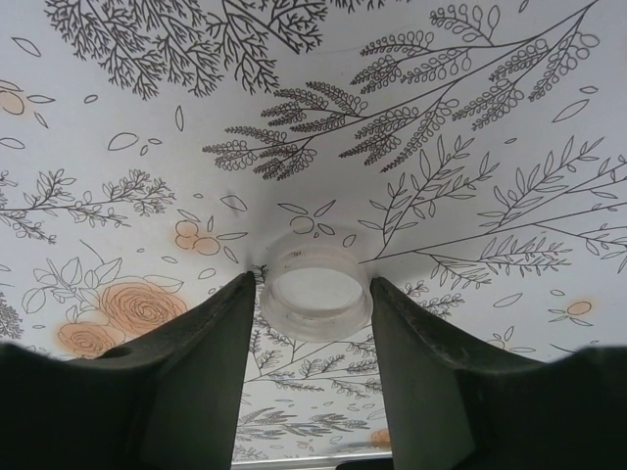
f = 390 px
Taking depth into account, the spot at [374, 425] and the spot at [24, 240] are 19.4 cm apart.
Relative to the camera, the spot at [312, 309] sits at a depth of 15.8 cm.
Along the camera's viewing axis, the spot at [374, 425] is 21.8 cm out.
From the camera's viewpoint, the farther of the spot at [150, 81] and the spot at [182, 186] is the spot at [182, 186].
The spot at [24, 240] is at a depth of 14.5 cm.
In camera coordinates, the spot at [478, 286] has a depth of 14.8 cm.
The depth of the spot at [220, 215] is 13.3 cm.
